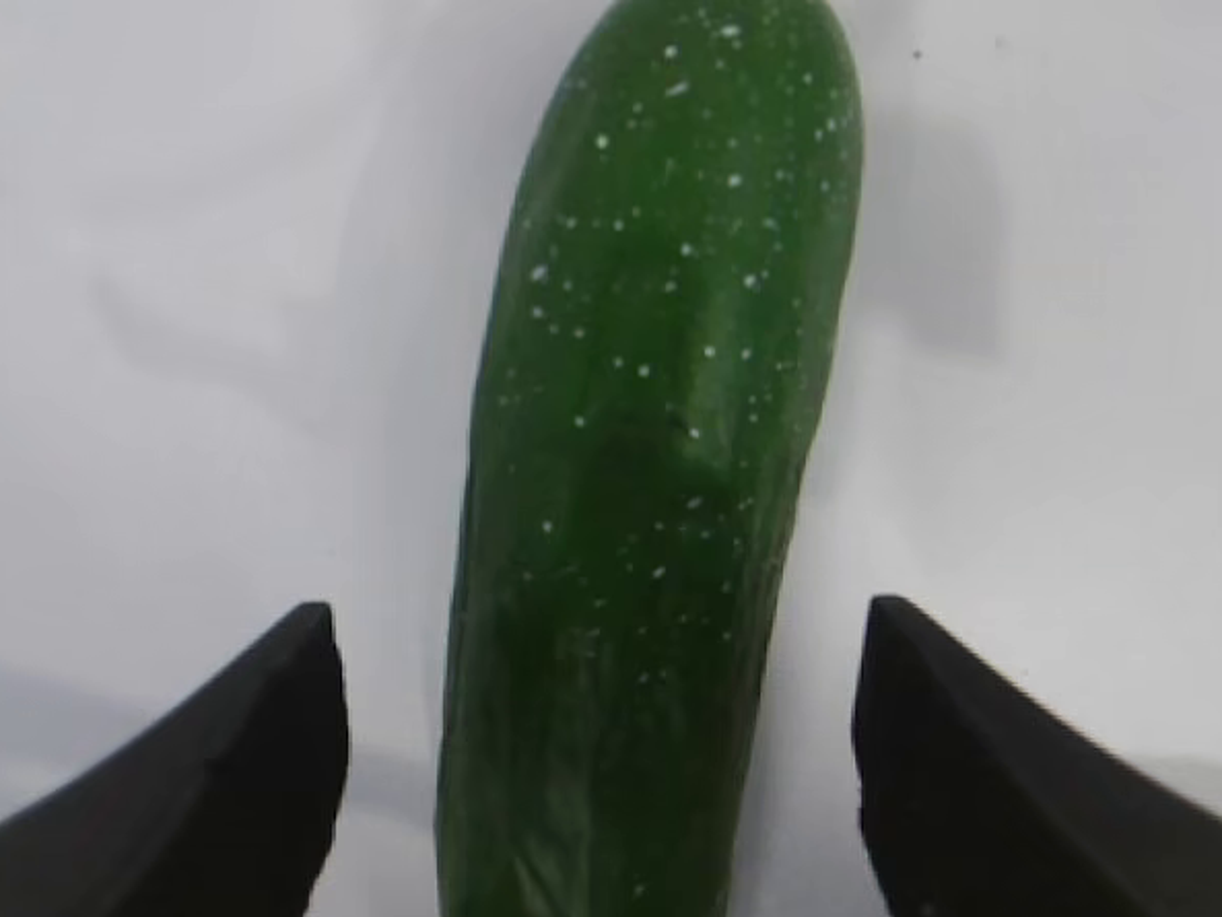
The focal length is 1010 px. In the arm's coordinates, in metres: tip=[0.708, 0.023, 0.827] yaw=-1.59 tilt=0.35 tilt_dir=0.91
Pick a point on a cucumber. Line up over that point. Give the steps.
Cucumber: at (652, 516)
Where the gripper would land: (598, 662)
Error right in the image ≈ 0.006 m
Error up in the image ≈ 0.018 m
Image right, in the arm's axes = (cos(yaw), sin(yaw)) = (cos(-1.59), sin(-1.59)) = (-0.019, -1.000)
Image up, in the arm's axes = (-sin(yaw), cos(yaw)) = (1.000, -0.019)
Move = error right * image right + error up * image up = 0.006 * (-0.019, -1.000) + 0.018 * (1.000, -0.019) = (0.018, -0.006) m
Goal = tip + move = (0.708, 0.023) + (0.018, -0.006) = (0.726, 0.017) m
Length of the move = sqrt(0.018^2 + (-0.006)^2) = 0.019 m
Already lined up (within 0.02 m)? 0.019 < 0.02, so yes
